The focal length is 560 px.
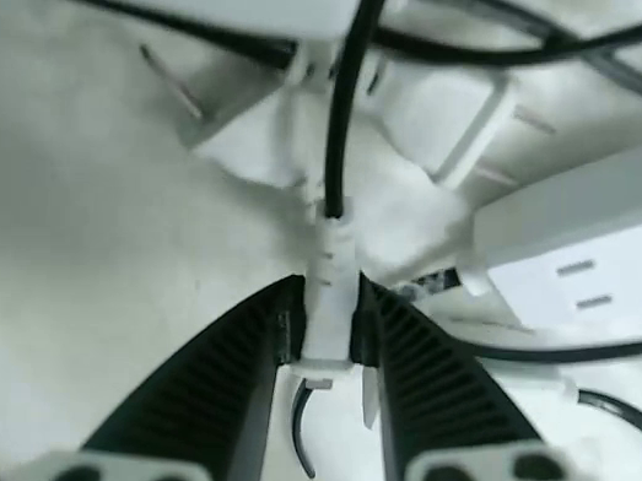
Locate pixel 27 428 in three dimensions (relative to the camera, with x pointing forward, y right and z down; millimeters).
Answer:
(213, -108, 69)

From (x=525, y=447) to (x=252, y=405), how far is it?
1.72 inches

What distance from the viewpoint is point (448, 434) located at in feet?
0.283

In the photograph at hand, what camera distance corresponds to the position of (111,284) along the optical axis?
15.5 centimetres

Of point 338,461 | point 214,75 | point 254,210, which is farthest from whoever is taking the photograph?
point 338,461

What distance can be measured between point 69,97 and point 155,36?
0.081 feet

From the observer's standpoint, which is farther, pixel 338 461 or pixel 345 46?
pixel 338 461

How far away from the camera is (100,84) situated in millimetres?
113

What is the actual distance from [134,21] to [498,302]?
111 mm

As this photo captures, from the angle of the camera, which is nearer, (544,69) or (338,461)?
(544,69)

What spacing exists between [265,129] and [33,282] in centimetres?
9.1

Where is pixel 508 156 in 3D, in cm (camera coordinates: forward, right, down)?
(11.8, 4.0, -1.8)

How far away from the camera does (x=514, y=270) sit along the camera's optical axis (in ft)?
0.379

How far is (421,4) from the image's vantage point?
0.314 feet

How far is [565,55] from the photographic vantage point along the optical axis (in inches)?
3.66

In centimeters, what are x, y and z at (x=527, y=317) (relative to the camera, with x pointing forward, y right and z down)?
(12.8, 4.8, 1.8)

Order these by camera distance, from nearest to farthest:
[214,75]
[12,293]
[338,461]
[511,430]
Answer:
[511,430]
[214,75]
[12,293]
[338,461]

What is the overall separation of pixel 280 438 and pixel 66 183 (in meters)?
0.125

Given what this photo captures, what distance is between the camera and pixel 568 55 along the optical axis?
0.093 meters

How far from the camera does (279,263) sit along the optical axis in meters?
0.145

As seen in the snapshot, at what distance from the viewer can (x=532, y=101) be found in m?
0.108

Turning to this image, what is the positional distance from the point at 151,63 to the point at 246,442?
0.237ft

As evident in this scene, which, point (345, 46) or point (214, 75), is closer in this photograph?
point (345, 46)
